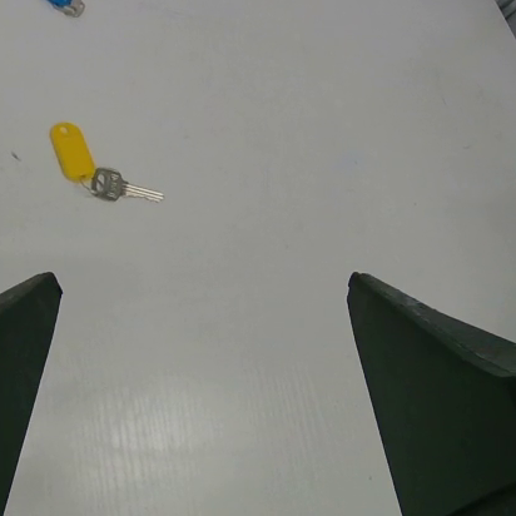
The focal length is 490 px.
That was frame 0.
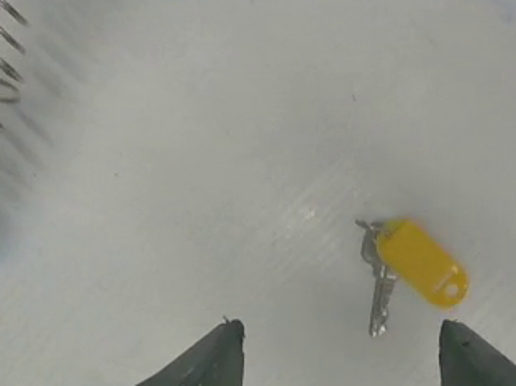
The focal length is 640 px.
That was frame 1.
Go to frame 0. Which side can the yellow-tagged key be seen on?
Left.

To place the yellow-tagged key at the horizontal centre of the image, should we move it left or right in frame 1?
Left.

